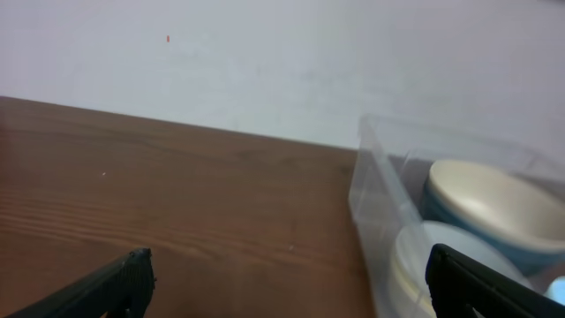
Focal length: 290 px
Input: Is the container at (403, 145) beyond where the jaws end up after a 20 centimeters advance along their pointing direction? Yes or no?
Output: Yes.
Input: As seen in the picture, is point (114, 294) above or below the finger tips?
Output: Below.
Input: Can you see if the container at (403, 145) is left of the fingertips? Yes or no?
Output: No.
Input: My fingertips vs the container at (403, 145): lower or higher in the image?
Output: Lower.
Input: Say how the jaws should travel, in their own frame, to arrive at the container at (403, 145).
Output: 17.9 centimeters right; 9.9 centimeters down; 32.8 centimeters forward.
